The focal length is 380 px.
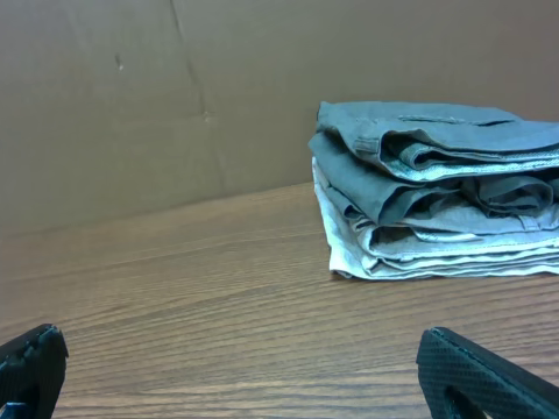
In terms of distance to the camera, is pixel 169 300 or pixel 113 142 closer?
pixel 169 300

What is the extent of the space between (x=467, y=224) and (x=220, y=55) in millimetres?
391

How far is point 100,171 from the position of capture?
61.3 cm

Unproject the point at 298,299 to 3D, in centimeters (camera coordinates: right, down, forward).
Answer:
(1.8, 9.1, 38.4)

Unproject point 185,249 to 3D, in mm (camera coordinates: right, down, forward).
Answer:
(-130, 56, 513)

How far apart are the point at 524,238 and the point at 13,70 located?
68.6 cm

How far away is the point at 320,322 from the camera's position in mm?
351

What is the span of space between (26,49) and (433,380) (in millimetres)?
642

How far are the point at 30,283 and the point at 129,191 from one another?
0.21 meters

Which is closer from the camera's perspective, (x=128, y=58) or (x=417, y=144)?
(x=417, y=144)

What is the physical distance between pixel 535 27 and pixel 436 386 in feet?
2.08

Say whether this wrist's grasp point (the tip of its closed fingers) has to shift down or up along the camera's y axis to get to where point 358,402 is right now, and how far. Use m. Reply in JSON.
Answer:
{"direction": "down", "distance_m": 0.104}

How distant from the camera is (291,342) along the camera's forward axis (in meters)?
0.34

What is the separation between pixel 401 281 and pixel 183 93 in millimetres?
405

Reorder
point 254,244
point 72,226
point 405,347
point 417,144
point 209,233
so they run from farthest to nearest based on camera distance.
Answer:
point 72,226 > point 209,233 > point 254,244 > point 417,144 > point 405,347

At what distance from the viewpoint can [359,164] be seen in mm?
393

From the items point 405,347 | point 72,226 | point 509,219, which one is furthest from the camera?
point 72,226

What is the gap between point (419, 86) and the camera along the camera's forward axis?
58.2cm

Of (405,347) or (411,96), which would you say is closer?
(405,347)

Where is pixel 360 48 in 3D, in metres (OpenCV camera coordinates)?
(0.114, -0.231, 0.552)

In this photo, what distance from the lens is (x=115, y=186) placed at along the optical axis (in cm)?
62.8

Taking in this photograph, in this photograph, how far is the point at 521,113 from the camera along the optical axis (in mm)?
610

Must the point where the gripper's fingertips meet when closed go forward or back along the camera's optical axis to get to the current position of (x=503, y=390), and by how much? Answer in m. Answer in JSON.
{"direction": "back", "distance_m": 0.024}

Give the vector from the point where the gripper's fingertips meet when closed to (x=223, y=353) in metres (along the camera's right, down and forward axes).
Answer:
(-0.041, 0.095, 0.243)

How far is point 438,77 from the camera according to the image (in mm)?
577

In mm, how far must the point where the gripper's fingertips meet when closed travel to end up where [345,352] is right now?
247

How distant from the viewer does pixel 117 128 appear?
580 millimetres
